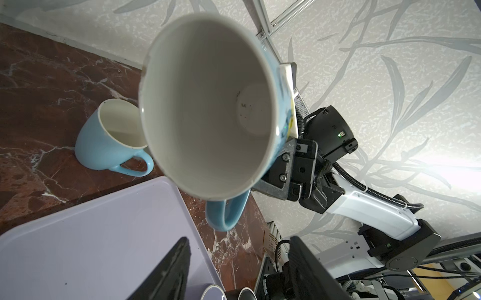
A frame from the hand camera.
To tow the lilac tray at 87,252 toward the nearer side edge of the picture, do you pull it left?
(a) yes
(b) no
(a)
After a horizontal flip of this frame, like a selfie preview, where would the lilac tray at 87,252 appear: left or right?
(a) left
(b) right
(b)
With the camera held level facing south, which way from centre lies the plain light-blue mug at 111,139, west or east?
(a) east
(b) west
(a)
